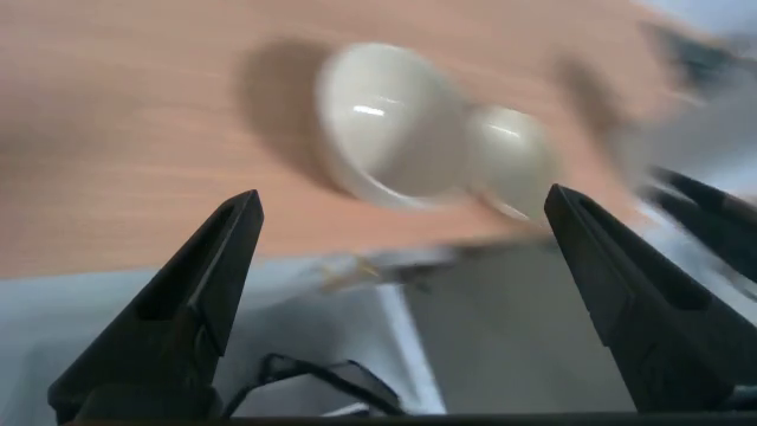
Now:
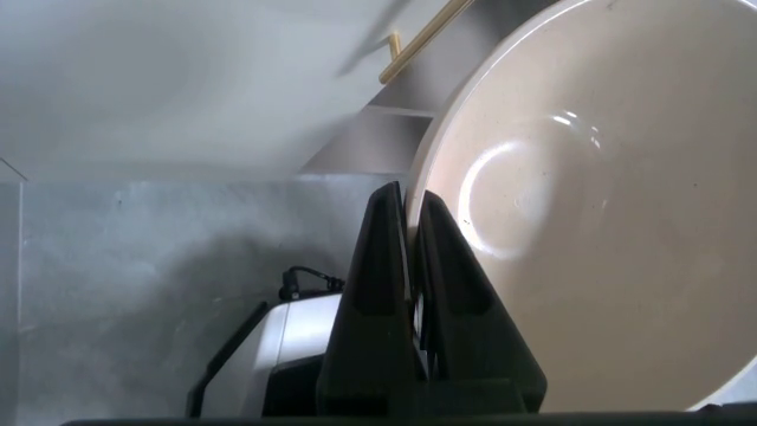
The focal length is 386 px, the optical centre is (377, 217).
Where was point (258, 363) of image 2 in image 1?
out of view
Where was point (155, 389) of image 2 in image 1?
out of view
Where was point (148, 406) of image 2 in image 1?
out of view
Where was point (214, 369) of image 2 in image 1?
out of view
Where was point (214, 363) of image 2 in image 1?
out of view
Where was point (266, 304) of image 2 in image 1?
[247, 390]
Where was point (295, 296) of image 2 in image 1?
[270, 381]
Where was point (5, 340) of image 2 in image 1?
out of view
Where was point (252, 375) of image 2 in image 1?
out of view
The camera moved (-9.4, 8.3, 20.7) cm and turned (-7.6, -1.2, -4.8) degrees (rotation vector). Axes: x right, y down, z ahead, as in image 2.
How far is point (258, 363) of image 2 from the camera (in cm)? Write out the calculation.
In image 1: out of view, so can't triangulate
Estimated depth ≈ 55.4 cm
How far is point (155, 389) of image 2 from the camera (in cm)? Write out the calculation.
In image 1: out of view, so can't triangulate
Estimated depth ≈ 68.2 cm
